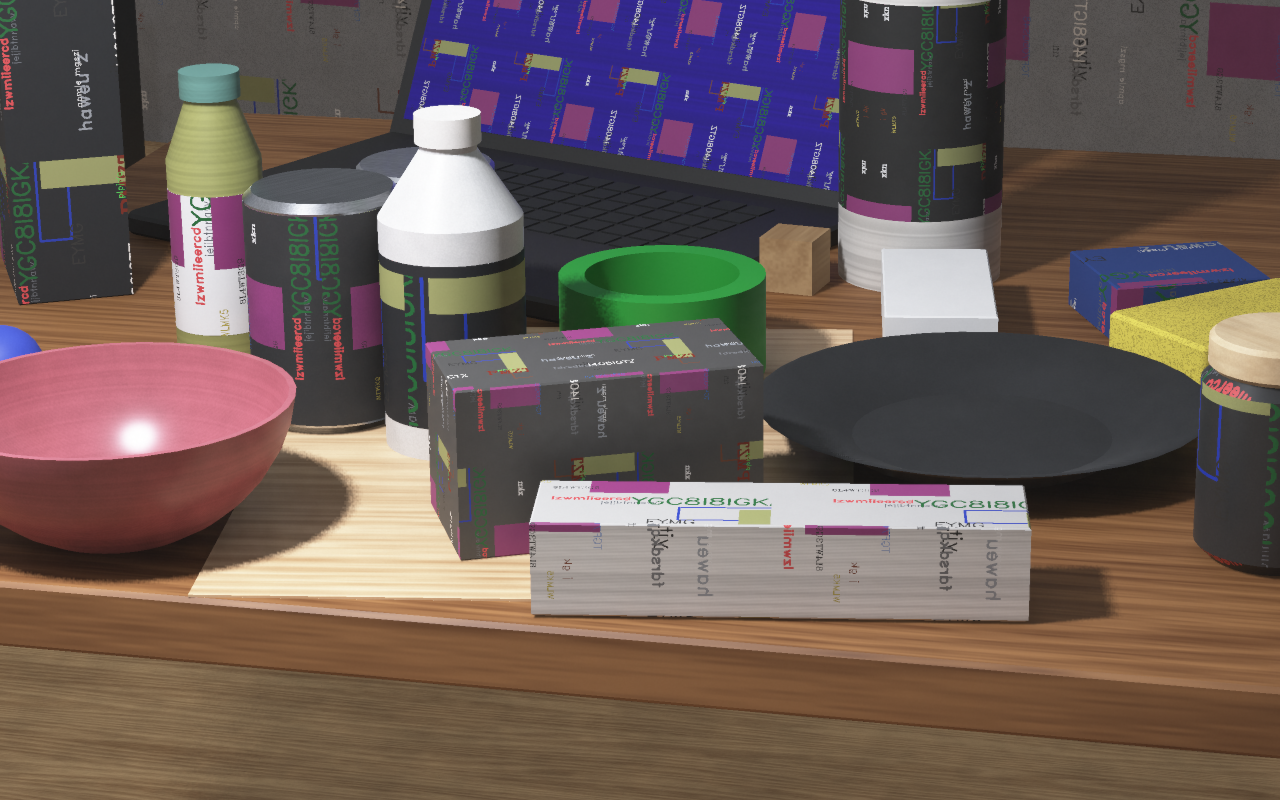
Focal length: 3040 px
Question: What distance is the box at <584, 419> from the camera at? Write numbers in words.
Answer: one hundred twenty-five centimetres

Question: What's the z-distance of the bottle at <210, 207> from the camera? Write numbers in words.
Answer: one hundred forty-nine centimetres

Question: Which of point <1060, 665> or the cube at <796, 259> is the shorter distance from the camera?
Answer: point <1060, 665>

